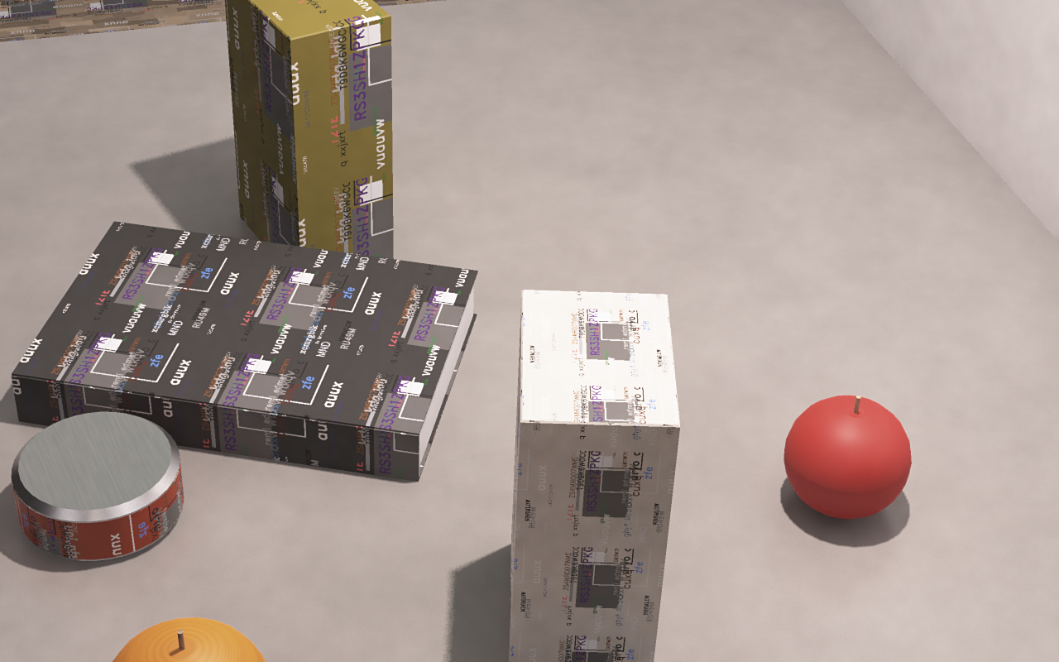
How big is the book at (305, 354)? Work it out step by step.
Actual span ~ 23.2 cm
Edges: (50, 316), (454, 377)
Apparent span = sqrt((454 - 50)**2 + (377 - 316)**2) = 409 px
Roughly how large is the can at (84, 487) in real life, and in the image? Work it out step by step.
Actual span ~ 8.3 cm
Edges: (14, 495), (181, 477)
Apparent span = sqrt((181 - 14)**2 + (495 - 477)**2) = 168 px
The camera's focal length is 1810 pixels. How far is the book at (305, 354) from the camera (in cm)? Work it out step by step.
Depth = focal length * actual span / apparent span = 1810 * 23.2 / 409 = 102.7 cm
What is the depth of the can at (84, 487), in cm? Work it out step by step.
Depth = focal length * actual span / apparent span = 1810 * 8.3 / 168 = 89.4 cm
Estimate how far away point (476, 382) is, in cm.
105.0
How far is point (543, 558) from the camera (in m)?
0.82
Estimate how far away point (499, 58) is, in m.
1.36
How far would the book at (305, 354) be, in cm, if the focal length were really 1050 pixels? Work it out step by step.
Depth = focal length * actual span / apparent span = 1050 * 23.2 / 409 = 59.6 cm
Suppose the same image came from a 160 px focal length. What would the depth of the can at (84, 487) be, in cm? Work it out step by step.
Depth = focal length * actual span / apparent span = 160 * 8.3 / 168 = 7.9 cm
